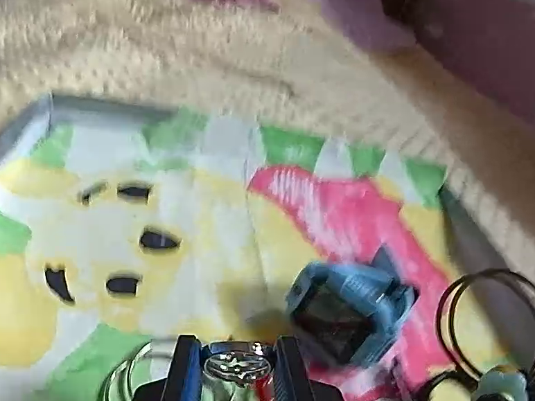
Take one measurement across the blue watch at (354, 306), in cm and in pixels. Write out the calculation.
Real size ≈ 5.6 cm
Edges: (306, 265), (396, 341)
Size in pixels = √((396 − 306)² + (341 − 265)²) = 118 px
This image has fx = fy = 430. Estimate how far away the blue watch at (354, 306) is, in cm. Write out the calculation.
Distance = focal length × real size / size in pixels = 430 × 5.6 / 118 = 20.4 cm
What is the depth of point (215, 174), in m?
0.30
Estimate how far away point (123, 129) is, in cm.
30.1
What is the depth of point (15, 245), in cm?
19.8
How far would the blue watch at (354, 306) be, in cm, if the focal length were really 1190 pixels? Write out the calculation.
Distance = focal length × real size / size in pixels = 1190 × 5.6 / 118 = 56.5 cm
